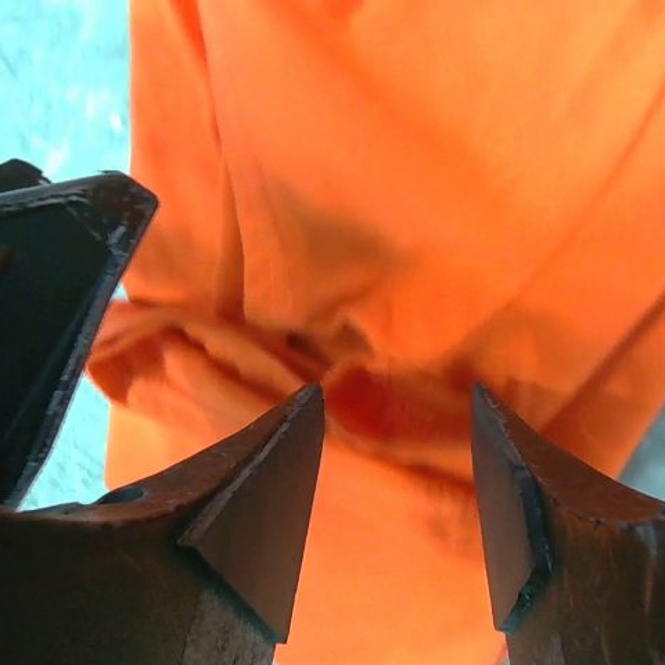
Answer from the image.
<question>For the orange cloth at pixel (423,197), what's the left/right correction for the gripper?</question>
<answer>0.3 inches to the right.</answer>
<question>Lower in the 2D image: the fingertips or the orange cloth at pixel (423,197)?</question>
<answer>The fingertips.</answer>
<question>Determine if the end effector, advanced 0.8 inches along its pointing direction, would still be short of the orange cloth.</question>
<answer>Yep.</answer>
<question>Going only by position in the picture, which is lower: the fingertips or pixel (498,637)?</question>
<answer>Pixel (498,637).</answer>
